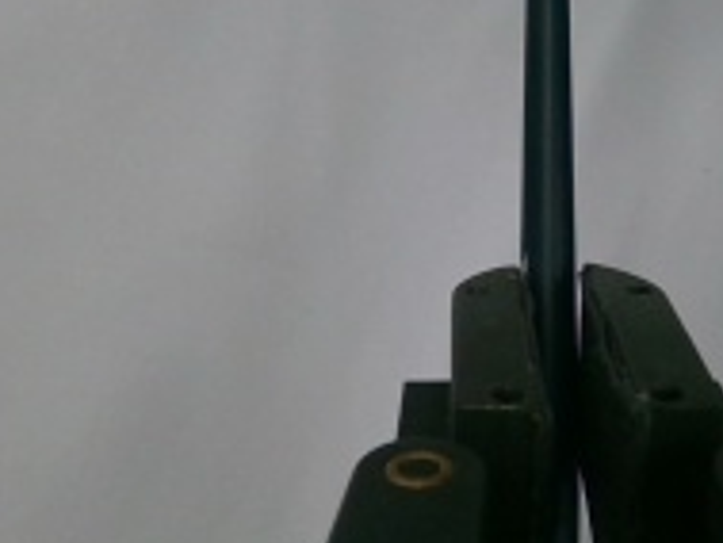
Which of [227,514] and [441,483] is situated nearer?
[441,483]

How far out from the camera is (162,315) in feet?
0.61

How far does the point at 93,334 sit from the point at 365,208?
6.4cm

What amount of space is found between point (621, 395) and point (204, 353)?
0.12m

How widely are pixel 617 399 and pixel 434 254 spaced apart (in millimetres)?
107

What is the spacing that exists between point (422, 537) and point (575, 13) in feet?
0.53

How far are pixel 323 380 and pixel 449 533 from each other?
118 millimetres

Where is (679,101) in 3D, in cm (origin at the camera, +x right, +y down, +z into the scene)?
(7.3, -3.9, 18.5)

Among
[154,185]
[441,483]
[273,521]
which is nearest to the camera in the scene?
[441,483]

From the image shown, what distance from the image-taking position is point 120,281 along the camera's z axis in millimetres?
189

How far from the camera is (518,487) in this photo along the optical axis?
2.90 inches

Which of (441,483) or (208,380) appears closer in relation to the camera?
(441,483)

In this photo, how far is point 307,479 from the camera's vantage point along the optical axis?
0.17 metres

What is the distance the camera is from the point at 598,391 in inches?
3.25

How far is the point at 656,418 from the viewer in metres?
0.07

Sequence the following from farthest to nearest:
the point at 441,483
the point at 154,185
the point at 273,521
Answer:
the point at 154,185, the point at 273,521, the point at 441,483

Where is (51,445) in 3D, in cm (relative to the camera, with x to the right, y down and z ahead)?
(-6.4, 3.7, 18.2)

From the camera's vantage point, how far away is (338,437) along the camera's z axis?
6.91 inches

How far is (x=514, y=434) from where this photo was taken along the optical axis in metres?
0.07

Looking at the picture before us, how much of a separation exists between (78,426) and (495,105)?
0.12m

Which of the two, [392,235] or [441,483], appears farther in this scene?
[392,235]

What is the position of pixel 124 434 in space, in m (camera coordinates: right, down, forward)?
(-0.049, 0.034, 0.181)

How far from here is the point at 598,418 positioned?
0.269ft
